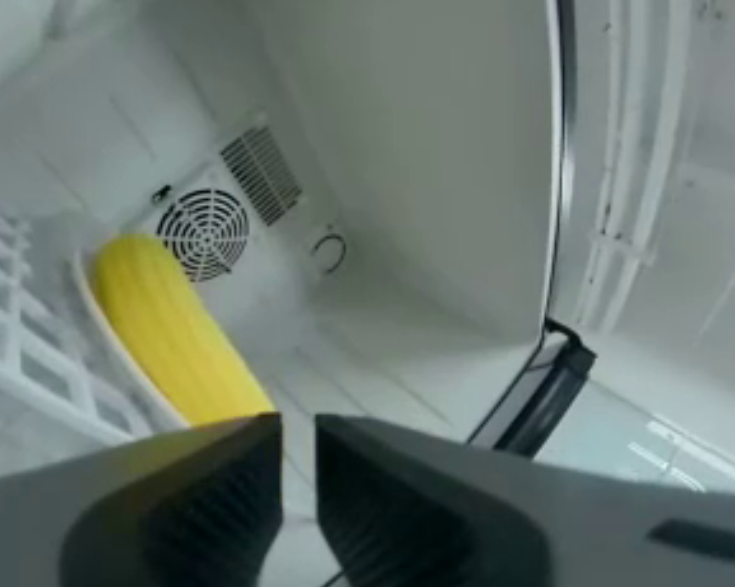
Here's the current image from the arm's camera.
I wonder if the point at (273, 316) is further away from the camera than the point at (77, 34). (Y/N) Y.
Estimate the distance that separates the point at (34, 212) and the corn @ (174, 331). (Unit: mm) Number only. 137
